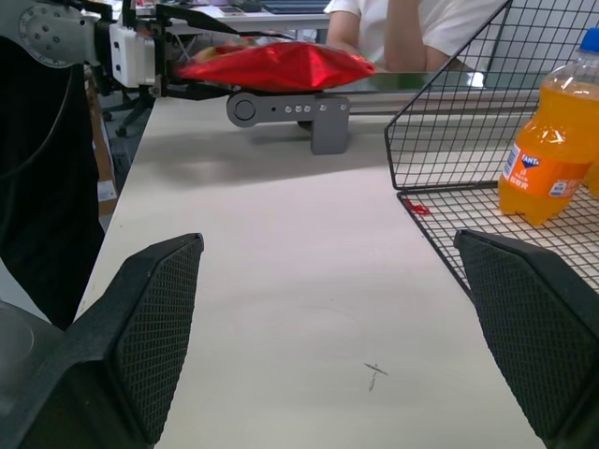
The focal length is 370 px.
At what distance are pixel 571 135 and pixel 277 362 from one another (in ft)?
0.951

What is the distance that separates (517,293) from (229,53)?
1.183 ft

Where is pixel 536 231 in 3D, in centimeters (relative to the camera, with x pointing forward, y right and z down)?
(34.2, 22.5, 0.8)

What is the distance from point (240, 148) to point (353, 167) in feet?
0.483

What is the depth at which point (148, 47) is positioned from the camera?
1.129 ft

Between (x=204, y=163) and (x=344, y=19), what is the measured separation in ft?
2.383

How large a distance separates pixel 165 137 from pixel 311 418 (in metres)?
0.416

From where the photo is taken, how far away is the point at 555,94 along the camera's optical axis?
0.977 feet

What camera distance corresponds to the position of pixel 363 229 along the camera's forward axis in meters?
0.339

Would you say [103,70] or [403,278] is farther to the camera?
[103,70]

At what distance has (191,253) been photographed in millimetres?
94

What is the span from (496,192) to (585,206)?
0.280ft

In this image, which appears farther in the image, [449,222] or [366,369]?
[449,222]

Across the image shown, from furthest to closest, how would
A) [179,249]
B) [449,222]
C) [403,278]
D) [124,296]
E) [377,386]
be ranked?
[449,222] > [403,278] > [377,386] > [179,249] > [124,296]

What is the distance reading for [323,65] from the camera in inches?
15.40

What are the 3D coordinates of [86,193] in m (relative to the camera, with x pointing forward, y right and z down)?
(0.801, -0.454, -0.064)

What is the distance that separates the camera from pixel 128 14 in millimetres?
335

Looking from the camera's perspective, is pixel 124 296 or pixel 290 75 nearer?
pixel 124 296

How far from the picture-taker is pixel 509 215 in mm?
362

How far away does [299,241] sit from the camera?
32.2 cm

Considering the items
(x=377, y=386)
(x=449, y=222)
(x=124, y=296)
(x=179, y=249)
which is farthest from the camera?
(x=449, y=222)

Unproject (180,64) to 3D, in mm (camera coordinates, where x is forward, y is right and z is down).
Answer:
(375, -117, -161)

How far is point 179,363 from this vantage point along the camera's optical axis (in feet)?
0.265
